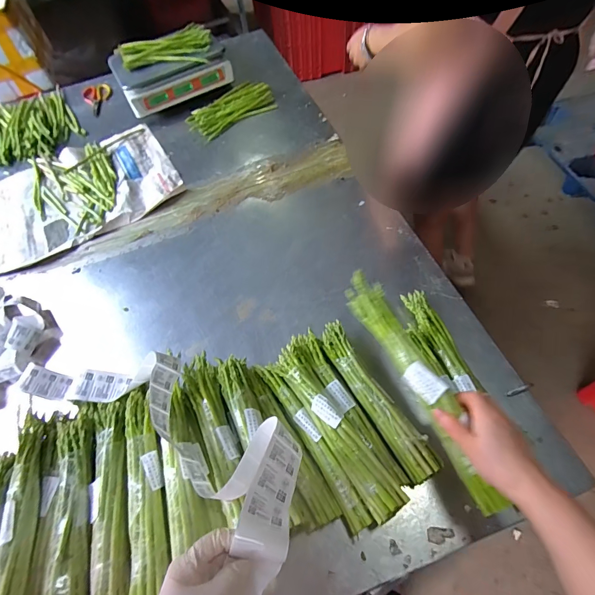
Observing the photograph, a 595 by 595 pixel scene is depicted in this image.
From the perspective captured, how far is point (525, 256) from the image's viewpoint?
5.080 feet

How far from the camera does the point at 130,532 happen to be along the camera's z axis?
44.9cm

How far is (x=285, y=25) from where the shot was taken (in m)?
2.092

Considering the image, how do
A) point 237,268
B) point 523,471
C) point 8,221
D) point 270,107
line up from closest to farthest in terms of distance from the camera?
point 523,471, point 237,268, point 8,221, point 270,107

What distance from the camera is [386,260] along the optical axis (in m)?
0.706

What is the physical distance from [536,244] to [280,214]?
1297 millimetres

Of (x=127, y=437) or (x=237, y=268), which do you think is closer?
(x=127, y=437)

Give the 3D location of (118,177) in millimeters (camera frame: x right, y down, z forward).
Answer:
(-458, -308, 913)

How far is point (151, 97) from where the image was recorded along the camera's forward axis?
1.001 meters

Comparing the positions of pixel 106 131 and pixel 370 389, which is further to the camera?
pixel 106 131

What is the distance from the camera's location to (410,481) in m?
0.486

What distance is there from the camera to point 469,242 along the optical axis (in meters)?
1.320

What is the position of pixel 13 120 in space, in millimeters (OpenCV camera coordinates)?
(-829, -517, 1039)

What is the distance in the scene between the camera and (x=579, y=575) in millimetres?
296

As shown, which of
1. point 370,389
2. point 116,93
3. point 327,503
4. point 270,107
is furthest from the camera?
point 116,93

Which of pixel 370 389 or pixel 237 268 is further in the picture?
pixel 237 268

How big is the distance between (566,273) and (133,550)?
167.6 centimetres

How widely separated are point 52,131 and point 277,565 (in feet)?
4.036

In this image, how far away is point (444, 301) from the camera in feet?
2.117

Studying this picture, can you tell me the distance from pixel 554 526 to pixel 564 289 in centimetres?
140.2

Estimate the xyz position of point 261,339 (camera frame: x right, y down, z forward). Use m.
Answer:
(-0.065, 0.077, 0.651)

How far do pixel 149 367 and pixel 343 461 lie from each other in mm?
313

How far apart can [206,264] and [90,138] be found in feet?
2.063
